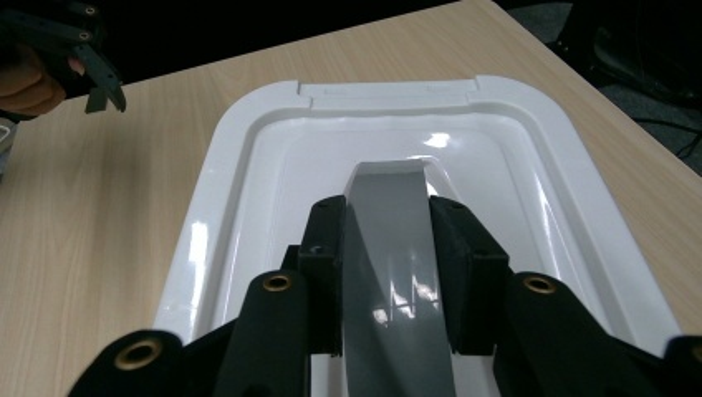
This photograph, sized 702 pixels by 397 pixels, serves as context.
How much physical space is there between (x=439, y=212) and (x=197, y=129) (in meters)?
0.352

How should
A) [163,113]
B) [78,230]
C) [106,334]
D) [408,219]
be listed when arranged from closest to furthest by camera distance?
[408,219] → [106,334] → [78,230] → [163,113]

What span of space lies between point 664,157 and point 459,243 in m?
0.358

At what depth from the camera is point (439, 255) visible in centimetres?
8.7

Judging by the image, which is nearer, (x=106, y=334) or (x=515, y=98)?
(x=515, y=98)

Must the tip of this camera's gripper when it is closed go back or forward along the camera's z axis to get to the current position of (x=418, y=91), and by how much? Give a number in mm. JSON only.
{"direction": "forward", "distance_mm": 72}

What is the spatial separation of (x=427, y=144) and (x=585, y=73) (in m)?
1.595

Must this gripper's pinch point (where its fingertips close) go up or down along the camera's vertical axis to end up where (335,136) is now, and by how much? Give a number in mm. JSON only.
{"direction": "up", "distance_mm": 36}

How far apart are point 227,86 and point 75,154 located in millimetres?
173

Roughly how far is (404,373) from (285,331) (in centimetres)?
3.1

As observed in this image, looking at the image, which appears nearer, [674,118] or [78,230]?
[78,230]

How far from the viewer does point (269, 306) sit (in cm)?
6.2

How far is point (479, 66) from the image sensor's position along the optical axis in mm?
409

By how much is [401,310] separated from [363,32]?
0.454 m

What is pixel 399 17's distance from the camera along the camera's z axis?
1.574 ft

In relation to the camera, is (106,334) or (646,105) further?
(646,105)

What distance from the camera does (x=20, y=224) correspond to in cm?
32.4

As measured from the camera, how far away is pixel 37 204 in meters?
0.336

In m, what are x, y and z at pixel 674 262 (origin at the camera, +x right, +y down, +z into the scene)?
(0.239, 0.047, 0.264)

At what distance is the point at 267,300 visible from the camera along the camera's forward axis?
64mm

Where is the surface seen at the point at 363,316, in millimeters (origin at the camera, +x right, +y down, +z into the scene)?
(3, 26, 79)

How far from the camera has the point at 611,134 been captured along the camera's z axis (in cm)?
33.9

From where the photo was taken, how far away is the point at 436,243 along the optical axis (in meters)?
0.090

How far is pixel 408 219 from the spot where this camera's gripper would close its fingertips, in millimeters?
21

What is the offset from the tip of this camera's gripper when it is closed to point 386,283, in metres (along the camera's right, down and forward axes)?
(-0.001, 0.013, -0.029)

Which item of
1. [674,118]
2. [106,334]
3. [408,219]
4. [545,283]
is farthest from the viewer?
[674,118]

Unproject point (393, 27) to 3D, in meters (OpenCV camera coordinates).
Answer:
(0.055, -0.223, 0.467)
